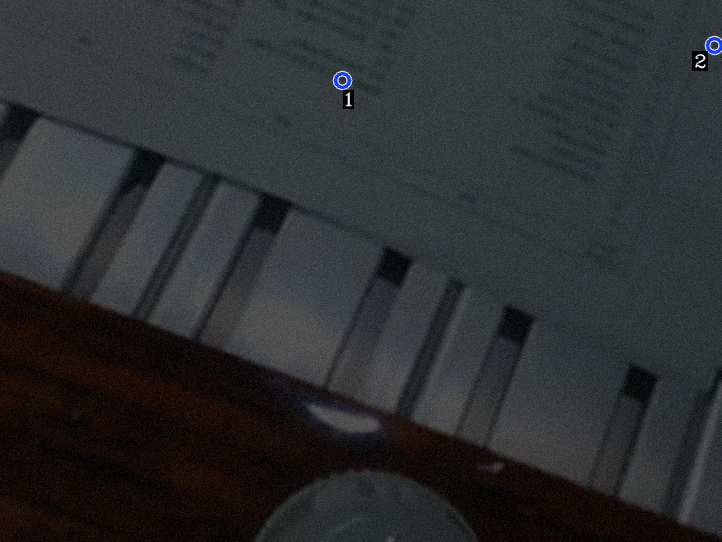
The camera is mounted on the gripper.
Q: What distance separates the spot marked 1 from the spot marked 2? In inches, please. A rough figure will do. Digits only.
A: 5
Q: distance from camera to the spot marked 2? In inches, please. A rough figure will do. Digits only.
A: 18
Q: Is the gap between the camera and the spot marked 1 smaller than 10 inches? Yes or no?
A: no
